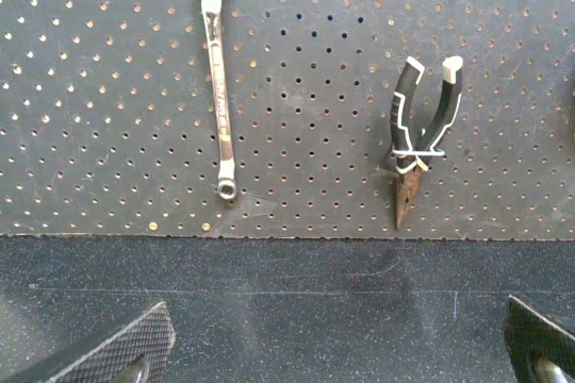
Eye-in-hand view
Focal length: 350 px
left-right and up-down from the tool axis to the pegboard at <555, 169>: right by 212 millimeters; down by 60 millimeters
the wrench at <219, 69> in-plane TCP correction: left by 106 millimeters; up by 38 millimeters
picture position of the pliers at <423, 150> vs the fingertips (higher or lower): higher
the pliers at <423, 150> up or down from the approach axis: down
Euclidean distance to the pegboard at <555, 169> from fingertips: 344 millimeters
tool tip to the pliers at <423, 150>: 228 millimeters
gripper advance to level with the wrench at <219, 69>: 224 millimeters
